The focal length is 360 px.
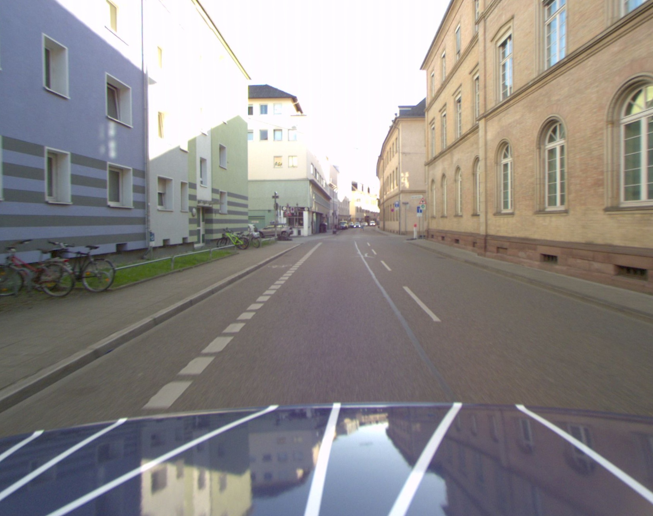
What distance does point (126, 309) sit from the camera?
22.8 ft

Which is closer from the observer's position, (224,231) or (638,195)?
(638,195)

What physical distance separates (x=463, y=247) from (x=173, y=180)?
46.9 feet

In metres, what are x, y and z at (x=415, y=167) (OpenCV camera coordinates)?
(9.90, -10.16, 38.67)

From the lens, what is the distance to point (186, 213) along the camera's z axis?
16171mm

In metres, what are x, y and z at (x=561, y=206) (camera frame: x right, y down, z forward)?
(6.91, -1.51, 10.18)

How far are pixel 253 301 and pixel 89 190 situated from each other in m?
6.24

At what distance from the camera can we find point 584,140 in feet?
28.6

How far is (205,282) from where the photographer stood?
1000 centimetres

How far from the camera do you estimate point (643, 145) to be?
7292mm

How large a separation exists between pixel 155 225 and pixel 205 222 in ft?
19.2

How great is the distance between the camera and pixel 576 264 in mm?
9303

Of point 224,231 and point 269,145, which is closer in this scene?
point 224,231

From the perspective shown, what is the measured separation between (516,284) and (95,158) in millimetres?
12649

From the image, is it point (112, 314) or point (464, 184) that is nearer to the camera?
point (112, 314)

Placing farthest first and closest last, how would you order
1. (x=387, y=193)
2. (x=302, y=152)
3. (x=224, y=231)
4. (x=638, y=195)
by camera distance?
1. (x=387, y=193)
2. (x=302, y=152)
3. (x=224, y=231)
4. (x=638, y=195)

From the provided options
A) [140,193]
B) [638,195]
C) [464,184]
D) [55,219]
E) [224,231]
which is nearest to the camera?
[638,195]

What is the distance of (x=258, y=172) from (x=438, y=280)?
3289cm

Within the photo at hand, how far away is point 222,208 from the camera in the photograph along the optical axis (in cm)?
2180

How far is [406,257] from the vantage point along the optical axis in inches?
665

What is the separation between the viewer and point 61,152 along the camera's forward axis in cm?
918

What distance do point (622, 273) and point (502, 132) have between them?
23.3 ft

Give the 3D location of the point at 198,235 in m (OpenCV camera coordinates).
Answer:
(-6.24, -1.18, 17.57)
